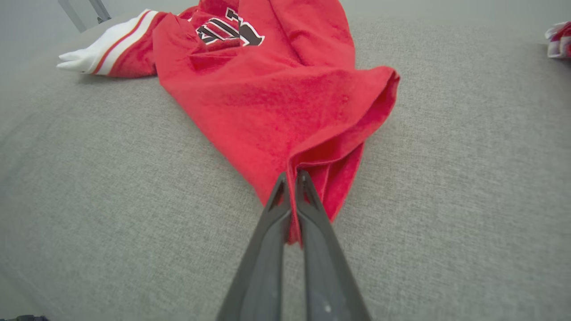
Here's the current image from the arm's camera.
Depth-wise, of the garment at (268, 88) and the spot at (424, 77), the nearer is the garment at (268, 88).
